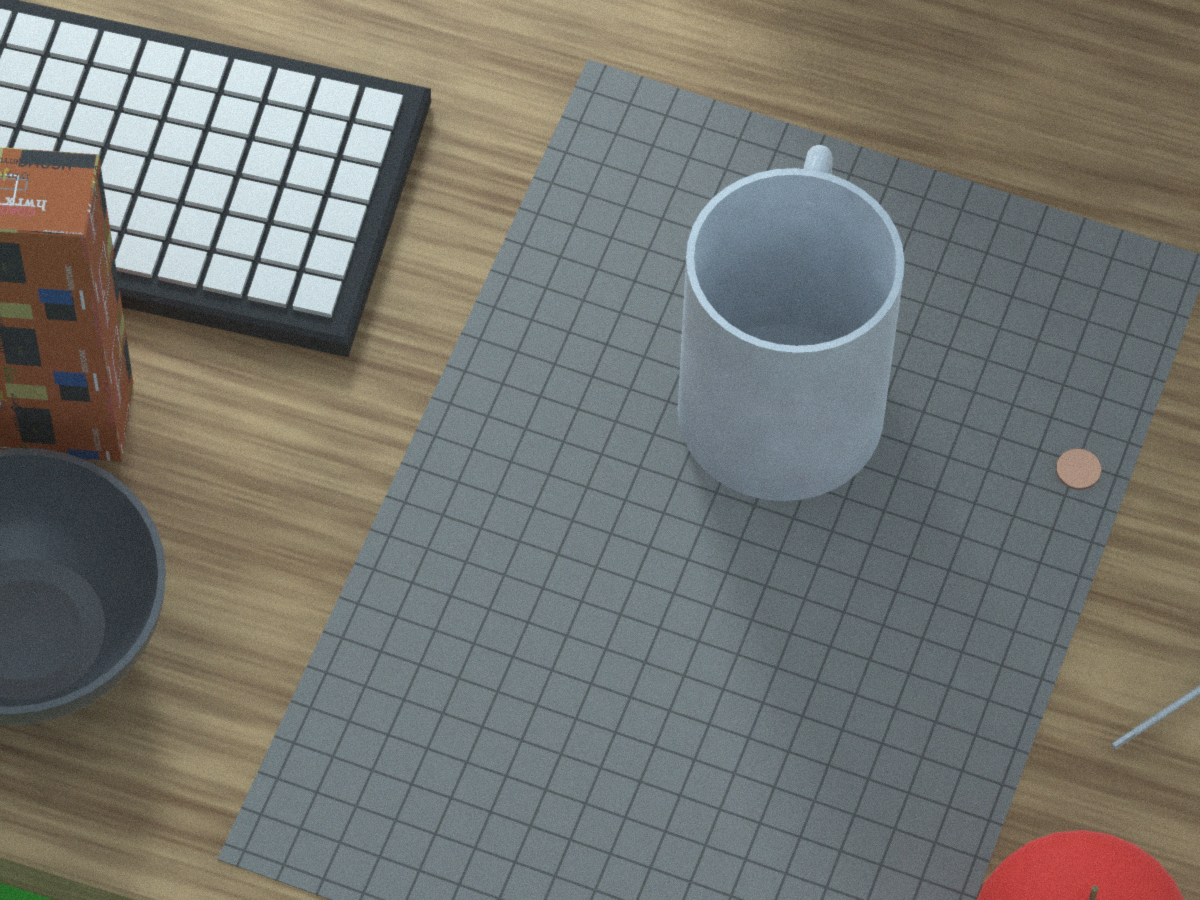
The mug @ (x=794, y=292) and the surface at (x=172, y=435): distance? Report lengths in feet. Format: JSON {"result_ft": 0.8}
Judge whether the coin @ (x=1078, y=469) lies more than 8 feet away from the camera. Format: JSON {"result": false}
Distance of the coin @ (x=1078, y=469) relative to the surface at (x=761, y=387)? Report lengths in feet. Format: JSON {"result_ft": 0.5}
